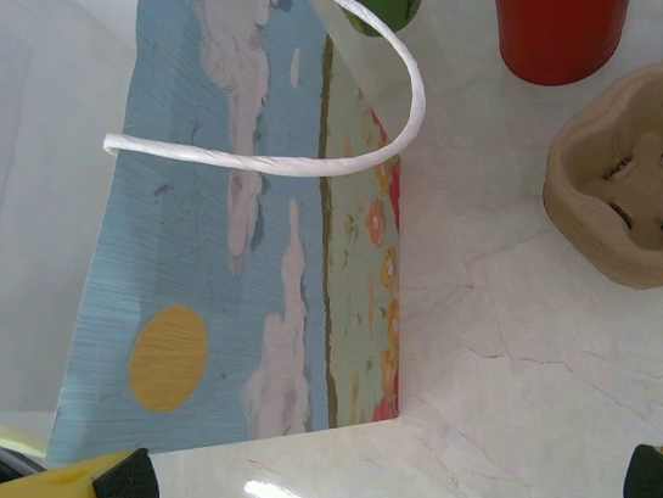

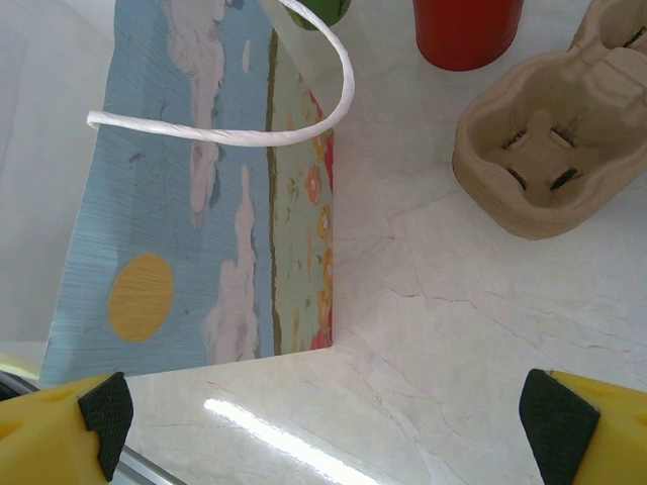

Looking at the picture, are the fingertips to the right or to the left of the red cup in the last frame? left
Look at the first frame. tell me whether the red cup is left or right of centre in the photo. right
